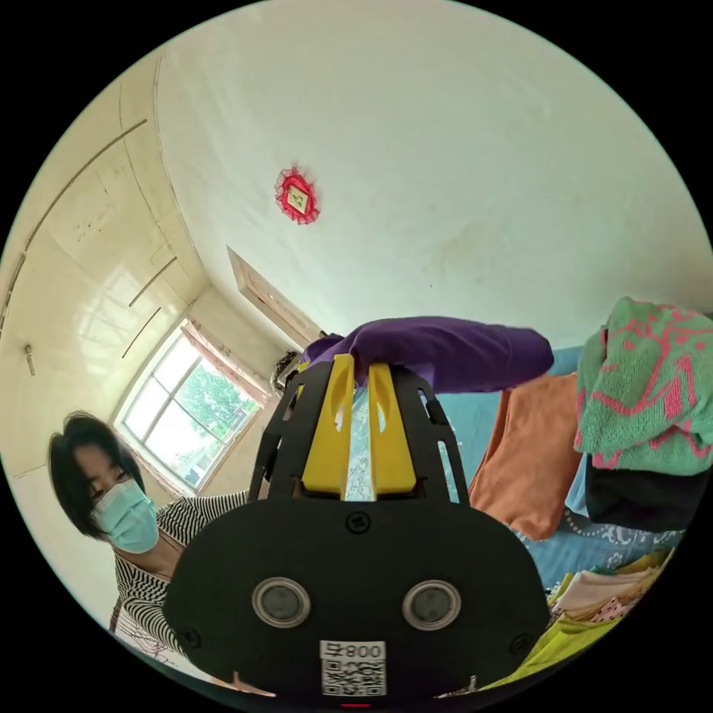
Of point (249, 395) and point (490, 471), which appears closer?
point (490, 471)

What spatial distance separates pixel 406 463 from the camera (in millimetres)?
65

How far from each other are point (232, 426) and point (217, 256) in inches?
119.07

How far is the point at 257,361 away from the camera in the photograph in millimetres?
3665

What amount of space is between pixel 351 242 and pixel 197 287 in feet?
12.54

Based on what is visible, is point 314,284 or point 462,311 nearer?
point 462,311

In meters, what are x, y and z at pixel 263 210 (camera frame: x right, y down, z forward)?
(-0.590, -0.922, 0.994)

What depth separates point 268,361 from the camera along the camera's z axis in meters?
3.73

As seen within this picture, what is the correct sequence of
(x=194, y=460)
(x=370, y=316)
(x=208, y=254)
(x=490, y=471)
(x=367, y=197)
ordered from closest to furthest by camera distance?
(x=490, y=471) < (x=367, y=197) < (x=370, y=316) < (x=208, y=254) < (x=194, y=460)

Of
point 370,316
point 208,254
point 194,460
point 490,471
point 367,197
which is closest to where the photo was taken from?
point 490,471

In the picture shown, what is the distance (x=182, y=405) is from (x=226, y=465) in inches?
58.32

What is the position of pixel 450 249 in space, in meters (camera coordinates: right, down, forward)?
(0.316, -0.391, 0.628)

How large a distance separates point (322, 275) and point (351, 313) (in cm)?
31.8

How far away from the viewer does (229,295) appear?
313.1cm

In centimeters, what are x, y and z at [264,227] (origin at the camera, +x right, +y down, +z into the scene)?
(-64.2, -89.8, 114.0)

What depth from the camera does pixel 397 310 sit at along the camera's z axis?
108.2cm

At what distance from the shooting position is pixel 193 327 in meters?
3.26

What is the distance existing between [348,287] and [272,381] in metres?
2.53

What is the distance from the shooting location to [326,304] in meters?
1.50

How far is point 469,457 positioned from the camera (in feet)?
1.95

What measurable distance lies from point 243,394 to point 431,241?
13.100 ft

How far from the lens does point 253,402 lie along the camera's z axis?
364.3 centimetres

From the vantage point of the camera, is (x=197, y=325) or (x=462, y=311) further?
(x=197, y=325)
